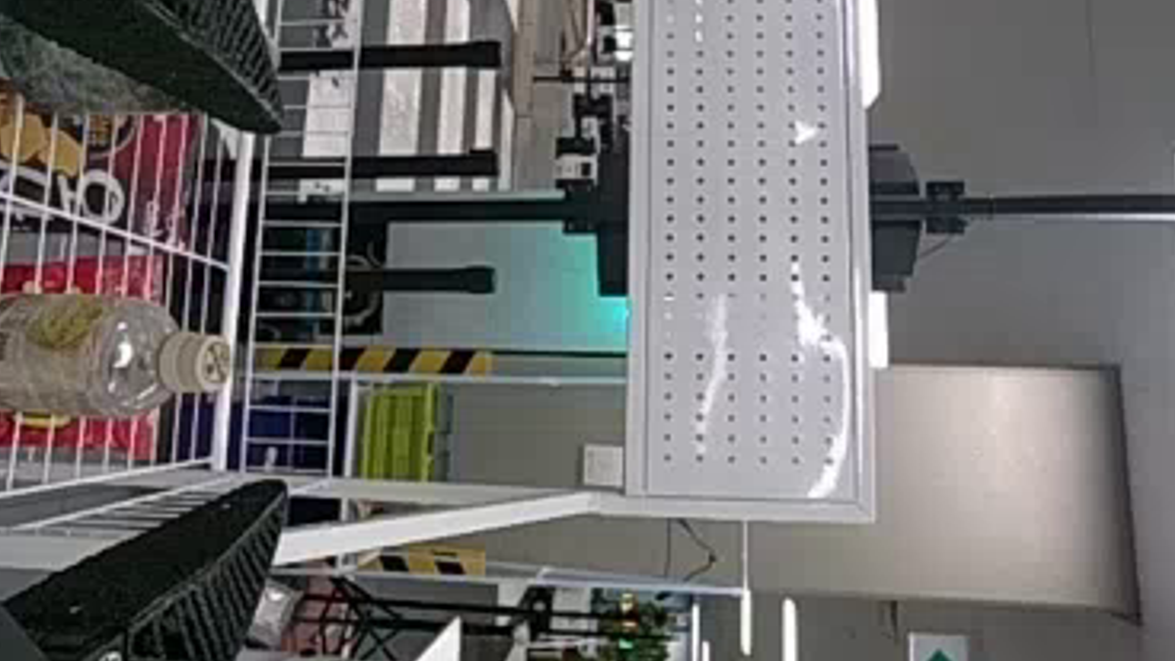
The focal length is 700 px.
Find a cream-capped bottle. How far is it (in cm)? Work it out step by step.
Position in the image: (75, 352)
Endpoints: (106, 295), (106, 416)
Apparent span = 416 − 295 = 121 px
Real span ≈ 6.1 cm
Distance = focal length × real span / apparent span = 700 × 6.1 / 121 = 35.3 cm
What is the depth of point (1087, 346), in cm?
212.6
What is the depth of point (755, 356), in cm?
54.7
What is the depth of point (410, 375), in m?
2.224
